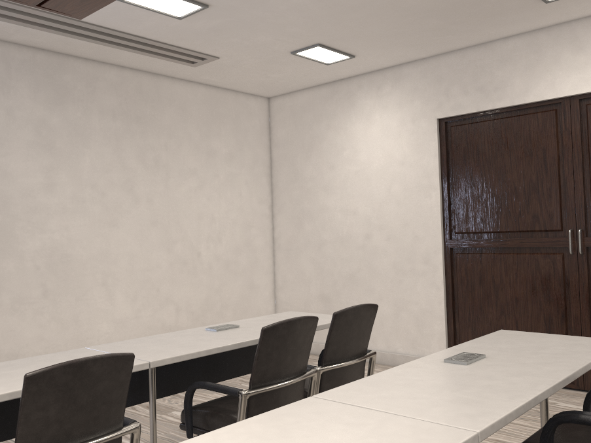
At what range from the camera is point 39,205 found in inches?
189

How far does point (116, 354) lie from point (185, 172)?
4077 millimetres

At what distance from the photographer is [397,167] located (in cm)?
565

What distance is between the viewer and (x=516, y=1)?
163 inches

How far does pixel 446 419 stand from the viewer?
1622 millimetres

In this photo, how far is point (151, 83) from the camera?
18.5 feet

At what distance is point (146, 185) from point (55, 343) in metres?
1.63

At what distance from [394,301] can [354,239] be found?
76cm

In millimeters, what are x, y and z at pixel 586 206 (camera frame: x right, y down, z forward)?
(2295, -119, 4555)

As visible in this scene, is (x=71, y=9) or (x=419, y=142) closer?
(x=71, y=9)

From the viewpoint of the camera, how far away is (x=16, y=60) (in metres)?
4.70

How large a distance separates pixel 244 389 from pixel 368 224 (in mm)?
2040

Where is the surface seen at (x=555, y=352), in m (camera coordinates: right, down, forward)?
(1.09, 0.55, 2.43)

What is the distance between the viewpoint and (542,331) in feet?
15.7

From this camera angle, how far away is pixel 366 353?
126 inches

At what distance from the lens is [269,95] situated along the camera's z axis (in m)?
6.72

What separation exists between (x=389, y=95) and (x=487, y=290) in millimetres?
2092

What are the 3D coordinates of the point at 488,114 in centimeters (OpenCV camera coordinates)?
(169, -94, 506)

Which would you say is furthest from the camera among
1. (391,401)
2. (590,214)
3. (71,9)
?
(590,214)

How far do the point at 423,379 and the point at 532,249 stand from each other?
10.4 ft

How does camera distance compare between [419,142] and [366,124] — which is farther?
[366,124]

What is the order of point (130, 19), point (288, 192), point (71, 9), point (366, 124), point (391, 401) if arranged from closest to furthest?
1. point (391, 401)
2. point (71, 9)
3. point (130, 19)
4. point (366, 124)
5. point (288, 192)

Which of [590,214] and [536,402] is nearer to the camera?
[536,402]
